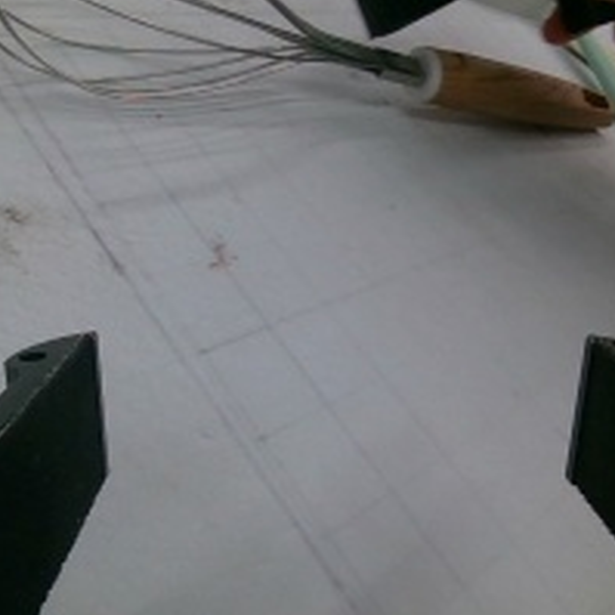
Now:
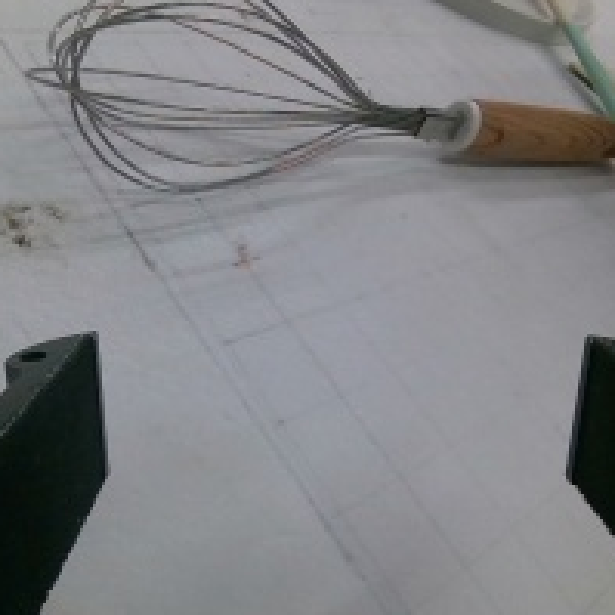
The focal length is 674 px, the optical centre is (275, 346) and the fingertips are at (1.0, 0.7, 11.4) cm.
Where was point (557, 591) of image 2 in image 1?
[561, 610]
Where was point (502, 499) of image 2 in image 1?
[500, 509]
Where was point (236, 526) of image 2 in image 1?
[214, 556]
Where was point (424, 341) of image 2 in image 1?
[415, 341]
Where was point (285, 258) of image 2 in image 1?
[266, 256]
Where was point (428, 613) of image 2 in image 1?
out of view
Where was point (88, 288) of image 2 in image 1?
[50, 298]
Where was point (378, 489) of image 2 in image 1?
[368, 505]
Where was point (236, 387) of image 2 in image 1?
[213, 401]
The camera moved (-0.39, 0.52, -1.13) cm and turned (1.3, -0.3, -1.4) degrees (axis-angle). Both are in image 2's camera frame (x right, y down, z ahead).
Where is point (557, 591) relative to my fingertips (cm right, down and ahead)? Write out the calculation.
Same point in image 1: (561, 610)
Lens distortion: small
Corrected for the turn = (561, 610) rotated by (-1.3, 0.3, 1.4) degrees = (561, 635)
Shift in y = 635 - 591 = 44 px
Pixels from centre = 635 - 346 = 289 px
Depth = (focal length * move down - pixels from centre * move ahead) / shift = (674 * 0.52 - 289 * (-1.13)) / 44 = (350.48 - (-326.57)) / 44 = 677.05 / 44 = 15.4 cm
Right of the camera = (x - centre x) * depth / focal length = (557 - 275) * 15.4 / 674 = 6.4 cm
Down from the camera = (y - centre y) * depth / focal length = (591 - 346) * 15.4 / 674 = 5.6 cm
Offset = (right, down, depth) - fingertips = (6.4, 5.6, 15.4) - (1.0, 0.7, 11.4) = (5.4, 4.9, 4.0) cm
Would the fingertips close on that exact spot? no
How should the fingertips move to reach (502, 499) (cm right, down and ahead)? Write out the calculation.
Same point in image 1: (500, 509)
Lens distortion: small
Corrected for the turn = (500, 509) rotated by (-1.3, 0.3, 1.4) degrees = (501, 531)
Shift in y = 531 - 499 = 32 px
Pixels from centre = 531 - 346 = 185 px
Depth = (focal length * move down - pixels from centre * move ahead) / shift = (674 * 0.52 - 185 * (-1.13)) / 32 = (350.48 - (-209.05)) / 32 = 559.53 / 32 = 17.5 cm
Right of the camera = (x - centre x) * depth / focal length = (502 - 275) * 17.5 / 674 = 5.9 cm
Down from the camera = (y - centre y) * depth / focal length = (499 - 346) * 17.5 / 674 = 4.0 cm
Offset = (right, down, depth) - fingertips = (5.9, 4.0, 17.5) - (1.0, 0.7, 11.4) = (4.9, 3.3, 6.1) cm
Would the fingertips close on that exact spot? no
